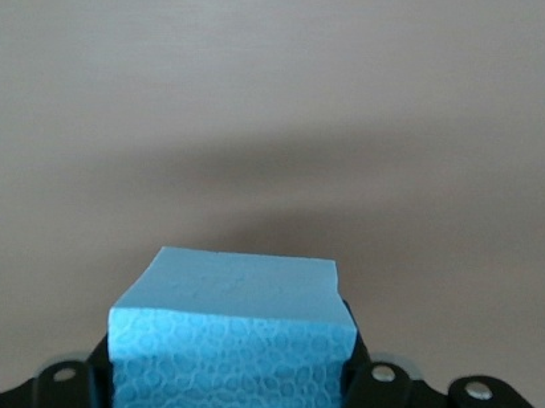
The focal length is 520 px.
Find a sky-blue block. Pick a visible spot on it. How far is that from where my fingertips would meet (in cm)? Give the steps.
Where the fingertips would meet: pixel (238, 324), depth: about 16.4 cm
Sky-blue block: pixel (230, 343), depth: about 12.4 cm
Ahead = object depth - fingertip depth = 12.4 - 16.4 = -4.0 cm
Right of the fingertips: about 0.0 cm
Down from the fingertips: about -1.0 cm
Total distance = sqrt(ahead^2 + right^2 + down^2) = sqrt((-4.0)^2 + 0.0^2 + (-1.0)^2) = 4.1 cm
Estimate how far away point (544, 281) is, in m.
0.34
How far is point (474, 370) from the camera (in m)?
0.34
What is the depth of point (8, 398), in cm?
11.3
